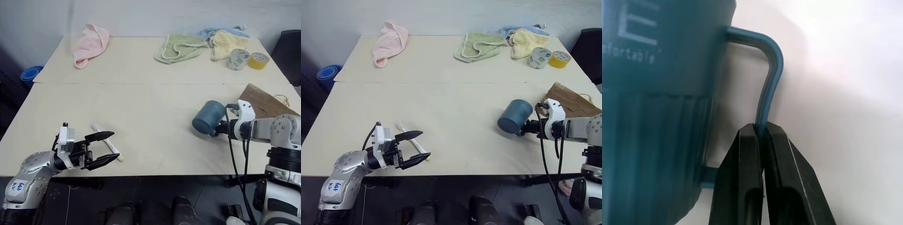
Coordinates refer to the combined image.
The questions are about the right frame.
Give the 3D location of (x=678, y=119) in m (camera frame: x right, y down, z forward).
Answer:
(-0.024, 0.003, 0.062)

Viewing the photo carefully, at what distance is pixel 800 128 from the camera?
104mm

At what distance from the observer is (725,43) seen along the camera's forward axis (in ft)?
0.25

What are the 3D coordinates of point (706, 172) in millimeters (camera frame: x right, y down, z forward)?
(-20, 29, 88)

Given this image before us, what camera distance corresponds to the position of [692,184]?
0.08 meters

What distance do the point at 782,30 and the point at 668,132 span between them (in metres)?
0.08

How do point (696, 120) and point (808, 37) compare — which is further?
point (808, 37)

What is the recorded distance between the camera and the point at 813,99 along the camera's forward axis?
0.331ft

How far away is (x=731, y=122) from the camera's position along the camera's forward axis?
0.350 feet

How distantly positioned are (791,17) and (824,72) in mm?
35

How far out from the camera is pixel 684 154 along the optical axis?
0.07 m

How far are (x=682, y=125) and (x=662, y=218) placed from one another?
35 mm

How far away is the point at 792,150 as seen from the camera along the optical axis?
2.74 inches

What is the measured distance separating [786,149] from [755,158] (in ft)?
0.04

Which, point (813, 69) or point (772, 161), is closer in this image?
point (772, 161)

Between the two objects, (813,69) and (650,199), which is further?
(813,69)

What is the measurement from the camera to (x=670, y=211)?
2.67 inches
